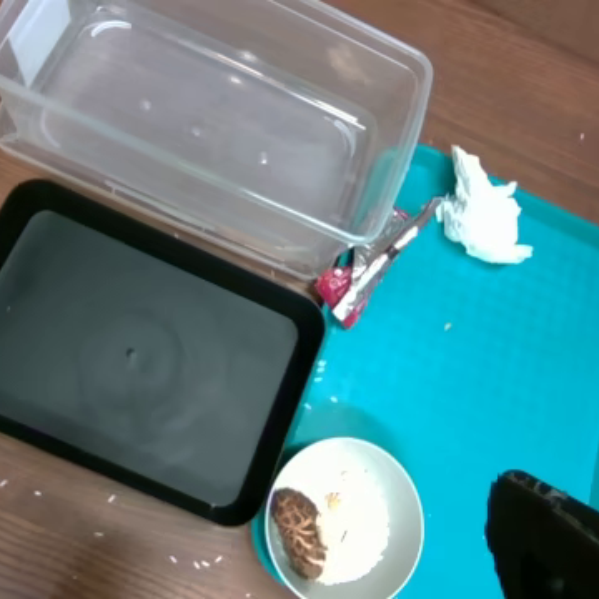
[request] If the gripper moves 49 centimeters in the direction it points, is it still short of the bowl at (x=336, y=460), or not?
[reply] No.
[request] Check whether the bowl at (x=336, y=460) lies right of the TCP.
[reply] Yes.
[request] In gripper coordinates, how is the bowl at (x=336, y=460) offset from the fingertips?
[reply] Right 8.4 centimeters; down 23.3 centimeters; forward 26.4 centimeters.
